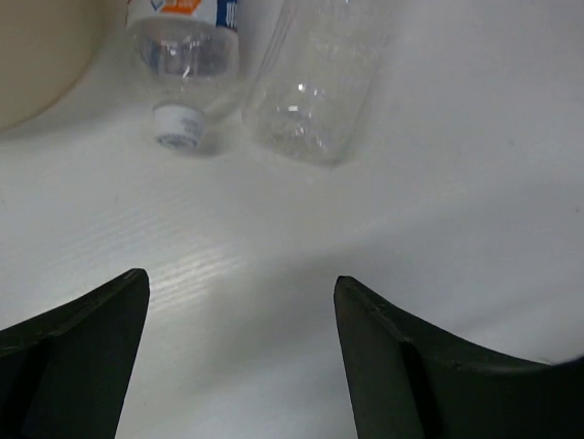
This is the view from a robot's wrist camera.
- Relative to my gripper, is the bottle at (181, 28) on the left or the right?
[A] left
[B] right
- [A] left
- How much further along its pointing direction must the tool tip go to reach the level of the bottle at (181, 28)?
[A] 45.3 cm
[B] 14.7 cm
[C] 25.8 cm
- [B] 14.7 cm
